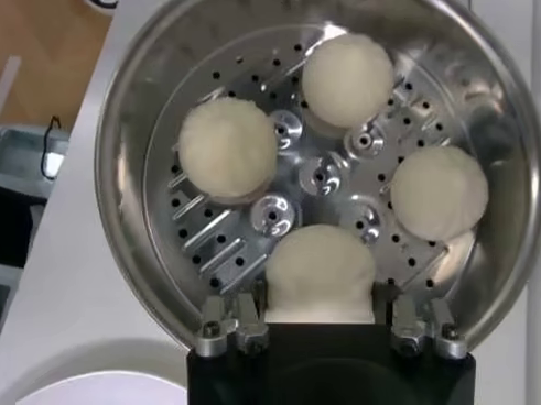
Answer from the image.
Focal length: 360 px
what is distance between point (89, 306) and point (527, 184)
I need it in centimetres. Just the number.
43.8
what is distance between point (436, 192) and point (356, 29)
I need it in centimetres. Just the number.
16.4
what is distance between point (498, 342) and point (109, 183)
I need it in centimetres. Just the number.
45.1
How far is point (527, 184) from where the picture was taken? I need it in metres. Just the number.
0.224
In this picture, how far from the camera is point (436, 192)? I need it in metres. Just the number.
0.259
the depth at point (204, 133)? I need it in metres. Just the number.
0.266
